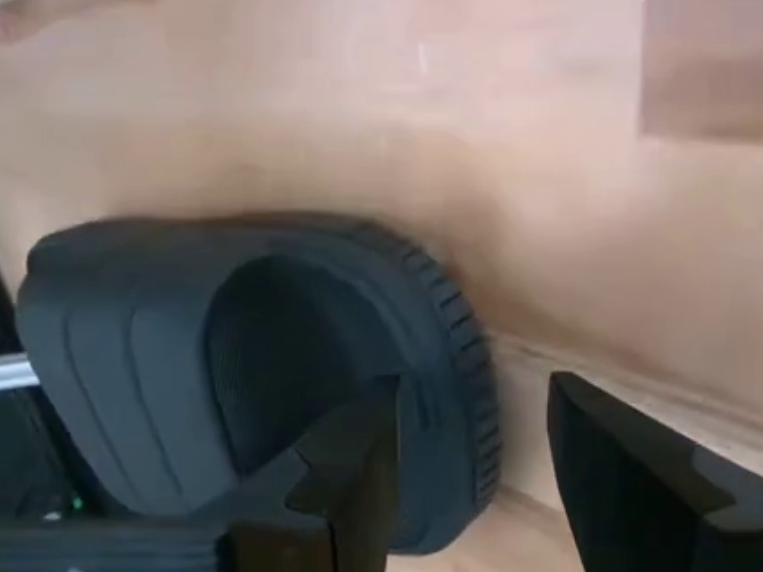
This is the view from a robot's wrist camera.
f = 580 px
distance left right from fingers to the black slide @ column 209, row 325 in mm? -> left: 58
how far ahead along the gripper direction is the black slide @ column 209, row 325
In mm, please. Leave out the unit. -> 20
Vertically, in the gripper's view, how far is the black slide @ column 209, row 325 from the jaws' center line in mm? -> up: 6
